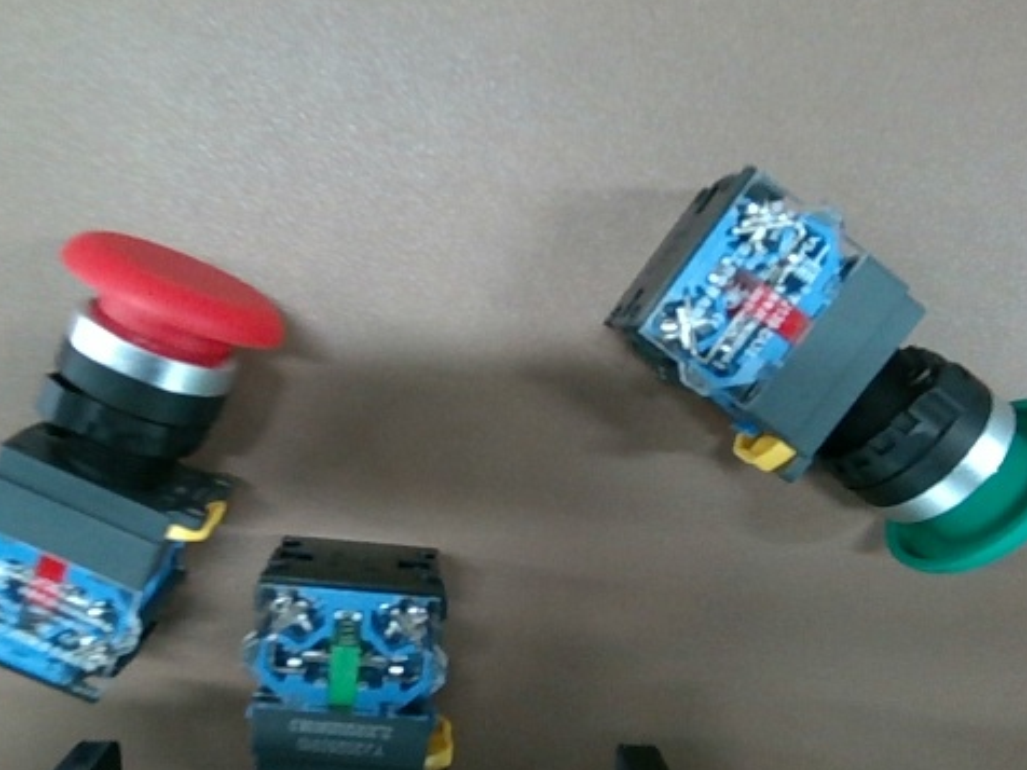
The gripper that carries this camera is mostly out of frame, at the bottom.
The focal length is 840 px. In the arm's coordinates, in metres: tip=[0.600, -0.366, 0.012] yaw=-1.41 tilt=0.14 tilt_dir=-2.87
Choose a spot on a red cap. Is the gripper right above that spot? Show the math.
Red cap: pixel (165, 298)
Where the gripper would land: (370, 763)
Gap right in the image ≈ -0.030 m
Gap up in the image ≈ 0.091 m
Image right, in the arm's axes = (cos(yaw), sin(yaw)) = (cos(-1.41), sin(-1.41)) = (0.160, -0.987)
Image up, in the arm's axes = (-sin(yaw), cos(yaw)) = (0.987, 0.160)
Move = gap right * image right + gap up * image up = -0.030 * (0.160, -0.987) + 0.091 * (0.987, 0.160) = (0.085, 0.044) m
New position = tip + move = (0.600, -0.366) + (0.085, 0.044) = (0.685, -0.322) m
Distance to move = sqrt(0.085^2 + 0.044^2) = 0.096 m
Lined up (within 0.02 m)? 0.096 >= 0.02, so no
